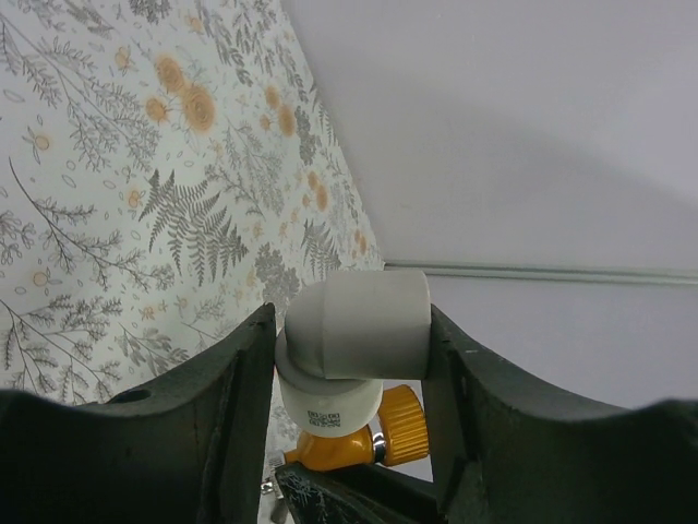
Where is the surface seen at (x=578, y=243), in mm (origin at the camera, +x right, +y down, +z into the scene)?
(445, -38, 847)

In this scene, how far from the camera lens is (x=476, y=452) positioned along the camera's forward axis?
0.09 metres

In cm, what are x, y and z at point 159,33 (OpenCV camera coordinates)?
(-16.8, -19.8, 36.4)

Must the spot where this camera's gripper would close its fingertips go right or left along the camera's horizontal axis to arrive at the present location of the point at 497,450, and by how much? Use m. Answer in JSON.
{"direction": "right", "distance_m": 0.026}

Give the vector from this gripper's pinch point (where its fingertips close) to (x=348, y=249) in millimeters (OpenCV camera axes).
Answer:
(-11, -45, 648)

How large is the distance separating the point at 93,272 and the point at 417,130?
0.53 meters

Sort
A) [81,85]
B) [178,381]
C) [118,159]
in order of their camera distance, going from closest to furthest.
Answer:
[178,381] → [81,85] → [118,159]

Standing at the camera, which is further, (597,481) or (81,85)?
(81,85)

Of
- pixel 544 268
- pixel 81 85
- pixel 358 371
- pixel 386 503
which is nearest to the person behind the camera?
pixel 358 371

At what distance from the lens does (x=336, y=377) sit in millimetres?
128

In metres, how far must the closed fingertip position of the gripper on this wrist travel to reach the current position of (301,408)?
0.03

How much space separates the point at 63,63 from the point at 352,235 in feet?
1.86

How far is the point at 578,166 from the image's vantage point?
2.249 feet

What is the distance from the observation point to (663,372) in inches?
30.94

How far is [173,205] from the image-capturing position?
38.7 cm

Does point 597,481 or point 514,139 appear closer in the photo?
point 597,481

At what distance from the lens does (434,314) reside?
0.14 m

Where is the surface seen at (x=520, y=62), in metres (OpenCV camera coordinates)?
(0.218, -0.264, 0.559)

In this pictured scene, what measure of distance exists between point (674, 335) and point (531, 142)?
494 millimetres

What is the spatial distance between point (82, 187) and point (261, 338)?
0.26 meters

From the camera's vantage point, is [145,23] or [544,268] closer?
[145,23]

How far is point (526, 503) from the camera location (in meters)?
0.07

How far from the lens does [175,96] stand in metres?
0.38

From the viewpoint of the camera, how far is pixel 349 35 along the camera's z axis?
0.58 meters

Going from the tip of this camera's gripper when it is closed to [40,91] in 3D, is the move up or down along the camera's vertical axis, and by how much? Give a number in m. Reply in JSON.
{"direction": "up", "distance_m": 0.132}

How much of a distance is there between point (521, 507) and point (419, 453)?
0.16 meters

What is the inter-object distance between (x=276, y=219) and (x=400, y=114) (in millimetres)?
274
